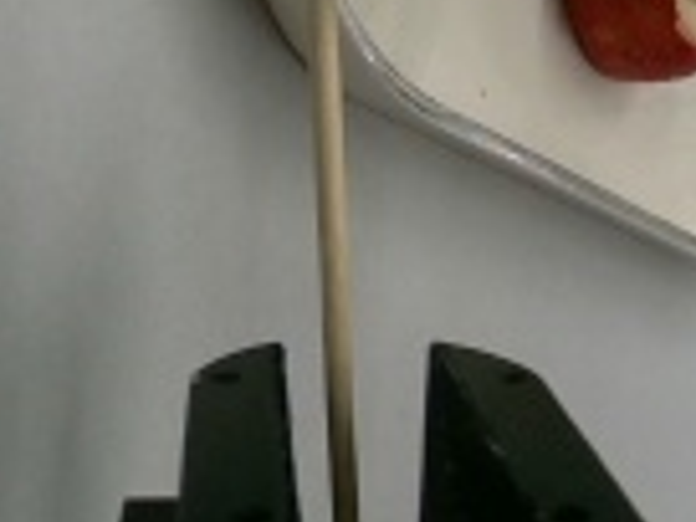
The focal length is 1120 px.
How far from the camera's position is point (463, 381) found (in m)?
0.09

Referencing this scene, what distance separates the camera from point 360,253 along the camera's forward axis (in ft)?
0.54

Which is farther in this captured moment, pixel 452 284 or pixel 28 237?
pixel 452 284

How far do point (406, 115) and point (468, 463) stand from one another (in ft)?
0.25

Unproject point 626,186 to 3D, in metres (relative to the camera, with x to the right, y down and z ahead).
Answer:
(0.050, -0.013, 0.208)

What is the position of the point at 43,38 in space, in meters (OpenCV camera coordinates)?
(-0.036, -0.026, 0.131)

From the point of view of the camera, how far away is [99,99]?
5.33 inches

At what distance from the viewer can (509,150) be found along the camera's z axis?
0.16 m

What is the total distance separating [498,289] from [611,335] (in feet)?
0.11

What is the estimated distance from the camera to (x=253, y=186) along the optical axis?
0.495 ft

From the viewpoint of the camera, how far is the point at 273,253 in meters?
0.15

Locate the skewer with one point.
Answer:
(340, 217)

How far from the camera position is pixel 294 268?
155mm

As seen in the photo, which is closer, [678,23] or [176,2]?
[176,2]

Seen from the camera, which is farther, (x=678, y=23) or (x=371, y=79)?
(x=678, y=23)

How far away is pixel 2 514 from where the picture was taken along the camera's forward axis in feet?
0.40

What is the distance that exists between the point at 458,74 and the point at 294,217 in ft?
0.13

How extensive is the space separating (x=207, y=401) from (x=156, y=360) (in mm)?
51
